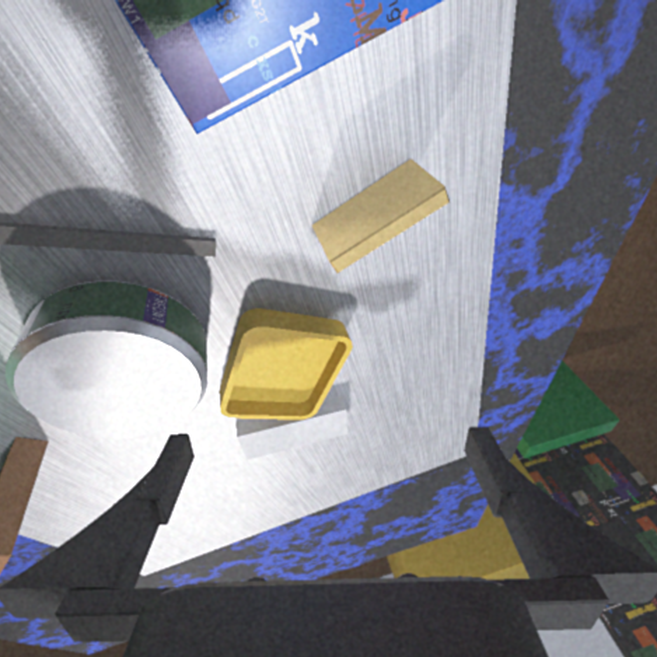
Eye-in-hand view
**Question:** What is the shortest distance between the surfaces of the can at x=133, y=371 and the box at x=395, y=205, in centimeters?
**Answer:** 7.7

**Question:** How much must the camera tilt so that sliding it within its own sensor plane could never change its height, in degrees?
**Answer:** 44

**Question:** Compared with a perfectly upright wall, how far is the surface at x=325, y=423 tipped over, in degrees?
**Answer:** 90

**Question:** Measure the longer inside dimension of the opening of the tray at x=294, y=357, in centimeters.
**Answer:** 7.3

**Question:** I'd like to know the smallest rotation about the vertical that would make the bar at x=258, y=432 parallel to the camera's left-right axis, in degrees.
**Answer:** 4

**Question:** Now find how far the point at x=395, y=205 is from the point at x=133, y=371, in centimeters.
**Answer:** 14.0

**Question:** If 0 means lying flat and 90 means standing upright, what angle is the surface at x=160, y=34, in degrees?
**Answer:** 0

